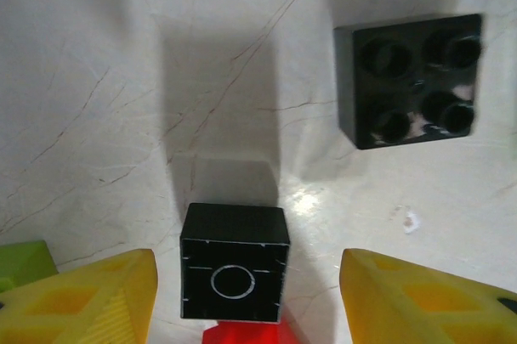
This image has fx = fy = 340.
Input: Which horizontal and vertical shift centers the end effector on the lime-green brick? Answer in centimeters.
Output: left 8, down 1
